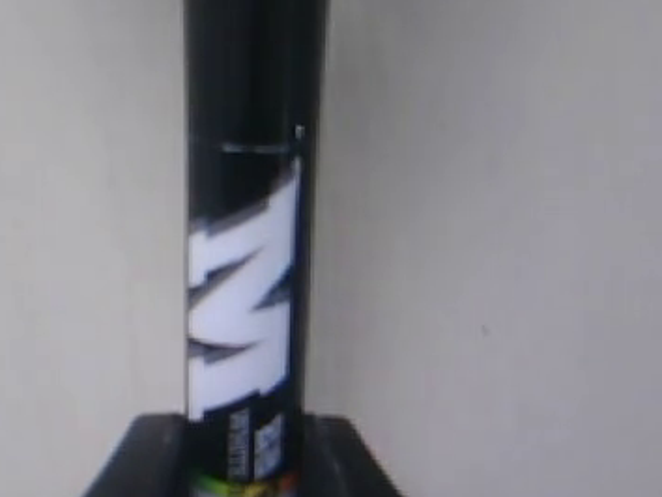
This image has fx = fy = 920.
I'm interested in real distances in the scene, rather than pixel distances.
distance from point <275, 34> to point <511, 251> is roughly 0.070 m
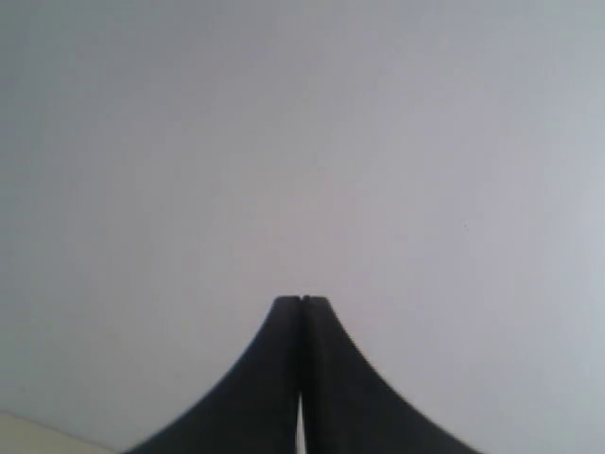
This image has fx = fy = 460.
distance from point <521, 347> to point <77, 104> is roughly 0.665 m
